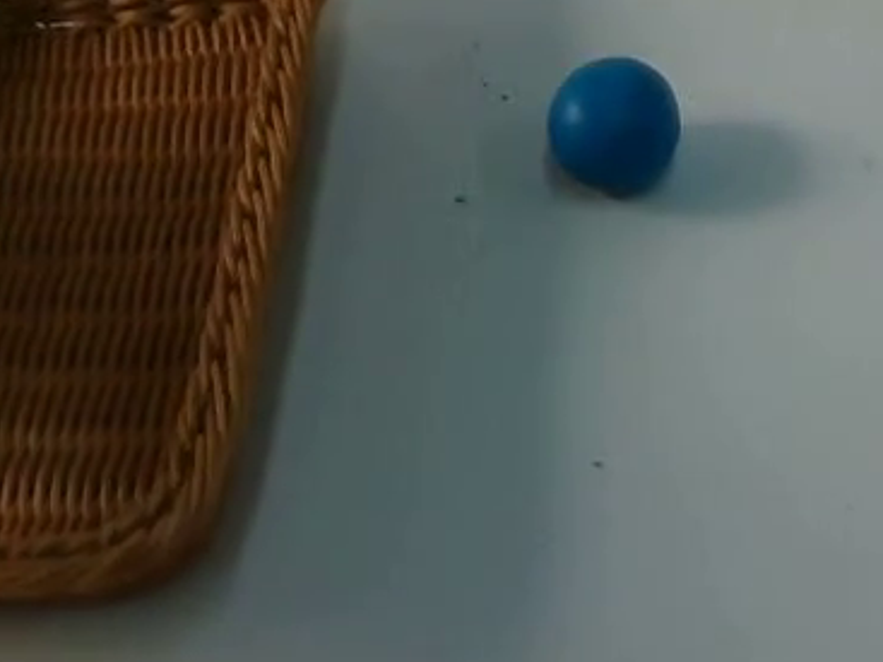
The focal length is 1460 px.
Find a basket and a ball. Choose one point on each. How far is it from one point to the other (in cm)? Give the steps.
Basket: pixel (273, 181), depth ≈ 46.7 cm
Ball: pixel (612, 123), depth ≈ 46.8 cm
Difference in the image plane ≈ 10.9 cm
Depth difference = 46.8 - 46.7 = 0.1 cm
Distance = √(difference in the image plane² + depth difference²) = √(10.9² + 0.1²) = 10.9 cm
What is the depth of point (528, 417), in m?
0.458
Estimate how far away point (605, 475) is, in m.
0.443
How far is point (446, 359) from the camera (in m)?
0.475
